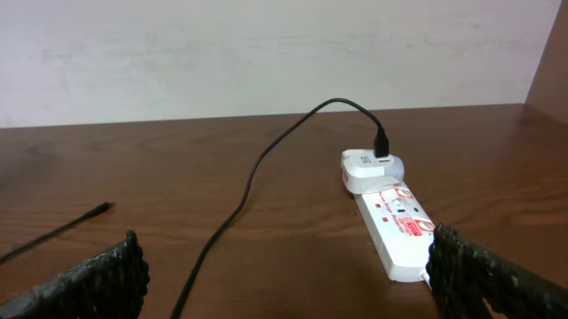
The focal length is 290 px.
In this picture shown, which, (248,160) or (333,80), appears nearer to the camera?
(248,160)

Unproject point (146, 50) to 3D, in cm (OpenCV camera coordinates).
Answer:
(-25.5, -20.4, 54.3)

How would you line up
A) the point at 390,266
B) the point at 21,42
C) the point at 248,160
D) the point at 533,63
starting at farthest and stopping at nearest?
1. the point at 533,63
2. the point at 21,42
3. the point at 248,160
4. the point at 390,266

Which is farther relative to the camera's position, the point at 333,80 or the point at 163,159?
the point at 333,80

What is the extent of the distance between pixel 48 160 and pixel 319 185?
0.47 metres

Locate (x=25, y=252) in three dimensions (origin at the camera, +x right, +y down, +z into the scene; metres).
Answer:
(-0.286, 0.106, 0.318)

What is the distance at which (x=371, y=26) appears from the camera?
0.54 metres

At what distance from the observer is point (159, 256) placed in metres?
0.30

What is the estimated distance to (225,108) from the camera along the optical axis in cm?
60.9

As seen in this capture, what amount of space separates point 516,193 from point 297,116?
384 mm

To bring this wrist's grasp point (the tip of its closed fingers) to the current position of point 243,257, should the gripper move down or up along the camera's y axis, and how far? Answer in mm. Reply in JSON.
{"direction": "down", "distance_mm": 69}

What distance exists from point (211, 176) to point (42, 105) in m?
0.44

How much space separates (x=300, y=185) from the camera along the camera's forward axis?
0.40m

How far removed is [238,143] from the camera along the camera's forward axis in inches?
20.20

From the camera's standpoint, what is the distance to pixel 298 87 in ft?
1.94

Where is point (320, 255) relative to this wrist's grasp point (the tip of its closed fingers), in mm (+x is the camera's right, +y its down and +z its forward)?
(41, 66, 203)

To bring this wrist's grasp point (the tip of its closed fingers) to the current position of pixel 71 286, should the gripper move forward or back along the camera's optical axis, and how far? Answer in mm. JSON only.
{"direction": "back", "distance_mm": 28}

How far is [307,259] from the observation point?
29.4 centimetres

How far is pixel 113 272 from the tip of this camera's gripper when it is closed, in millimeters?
49

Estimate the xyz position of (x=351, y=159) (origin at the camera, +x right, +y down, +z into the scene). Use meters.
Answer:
(0.085, 0.002, 0.352)

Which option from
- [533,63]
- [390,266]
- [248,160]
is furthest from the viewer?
[533,63]

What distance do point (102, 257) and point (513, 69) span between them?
76.5cm

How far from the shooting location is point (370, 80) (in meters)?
0.59

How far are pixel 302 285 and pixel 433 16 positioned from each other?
1.756ft

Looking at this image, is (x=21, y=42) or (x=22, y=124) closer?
(x=21, y=42)

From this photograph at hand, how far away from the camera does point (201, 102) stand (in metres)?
0.60

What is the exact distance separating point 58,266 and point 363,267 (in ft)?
1.04
